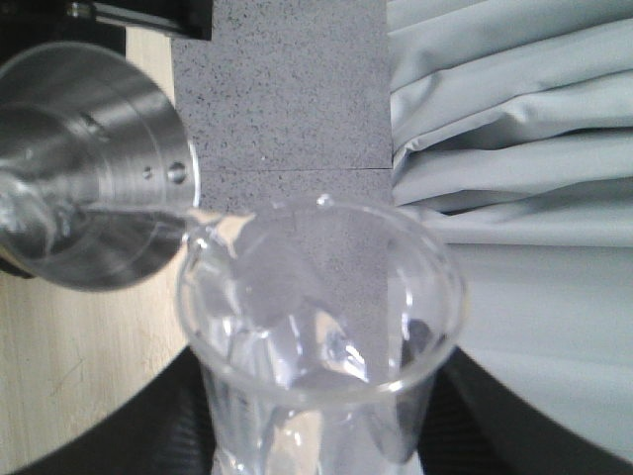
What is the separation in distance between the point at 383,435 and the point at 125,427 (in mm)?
42

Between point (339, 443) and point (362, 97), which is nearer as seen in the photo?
point (339, 443)

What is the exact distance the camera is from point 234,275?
107 mm

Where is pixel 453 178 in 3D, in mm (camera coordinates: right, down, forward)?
(138, -50, 501)

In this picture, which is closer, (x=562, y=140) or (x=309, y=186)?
(x=309, y=186)

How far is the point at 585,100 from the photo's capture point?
0.42 metres

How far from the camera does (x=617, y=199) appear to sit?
44.2cm

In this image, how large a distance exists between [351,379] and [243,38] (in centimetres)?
29.7

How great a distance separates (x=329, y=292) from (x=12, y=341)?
0.15m

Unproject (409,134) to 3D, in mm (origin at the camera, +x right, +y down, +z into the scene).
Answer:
(98, -102, 533)

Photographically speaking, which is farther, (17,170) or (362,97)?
(362,97)

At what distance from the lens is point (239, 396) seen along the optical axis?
0.10 meters

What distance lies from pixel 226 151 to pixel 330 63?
166 mm

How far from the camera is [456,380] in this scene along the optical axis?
3.38 inches

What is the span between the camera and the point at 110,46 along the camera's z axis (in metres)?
0.13

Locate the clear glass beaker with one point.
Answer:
(322,317)

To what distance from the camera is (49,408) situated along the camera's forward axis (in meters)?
0.21

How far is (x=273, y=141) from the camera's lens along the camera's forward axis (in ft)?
1.21
